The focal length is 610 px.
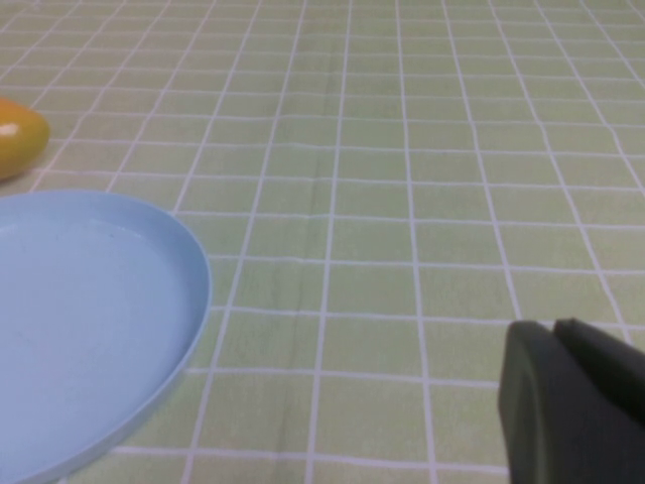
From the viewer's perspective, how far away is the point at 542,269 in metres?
0.34

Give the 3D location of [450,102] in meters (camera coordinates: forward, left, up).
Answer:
(0.501, -0.107, 0.125)

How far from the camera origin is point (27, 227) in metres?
0.36

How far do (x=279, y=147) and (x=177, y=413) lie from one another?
233mm

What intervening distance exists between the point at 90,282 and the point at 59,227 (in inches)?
2.14

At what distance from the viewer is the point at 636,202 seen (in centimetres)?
39.3

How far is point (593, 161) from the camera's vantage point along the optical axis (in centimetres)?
43.0

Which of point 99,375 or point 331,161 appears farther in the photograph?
point 331,161

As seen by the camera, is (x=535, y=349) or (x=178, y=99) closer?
(x=535, y=349)

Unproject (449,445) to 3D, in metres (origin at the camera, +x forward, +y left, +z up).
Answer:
(0.257, -0.054, -0.079)

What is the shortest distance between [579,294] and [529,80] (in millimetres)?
273

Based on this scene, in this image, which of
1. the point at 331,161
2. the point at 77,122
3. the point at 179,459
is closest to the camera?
the point at 179,459

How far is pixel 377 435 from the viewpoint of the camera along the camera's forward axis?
0.854ft

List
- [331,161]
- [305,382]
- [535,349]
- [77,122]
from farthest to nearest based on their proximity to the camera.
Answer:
1. [77,122]
2. [331,161]
3. [305,382]
4. [535,349]

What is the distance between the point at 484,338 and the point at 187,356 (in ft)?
0.47

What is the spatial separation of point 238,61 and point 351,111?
0.463 feet

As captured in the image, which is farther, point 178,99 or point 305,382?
point 178,99

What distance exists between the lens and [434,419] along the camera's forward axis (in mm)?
266

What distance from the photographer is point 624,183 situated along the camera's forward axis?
410mm

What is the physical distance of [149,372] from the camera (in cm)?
28.4

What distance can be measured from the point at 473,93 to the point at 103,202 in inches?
12.42

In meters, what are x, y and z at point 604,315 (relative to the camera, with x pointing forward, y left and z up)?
(0.316, -0.145, -0.031)

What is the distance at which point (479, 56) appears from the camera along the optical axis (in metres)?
0.57
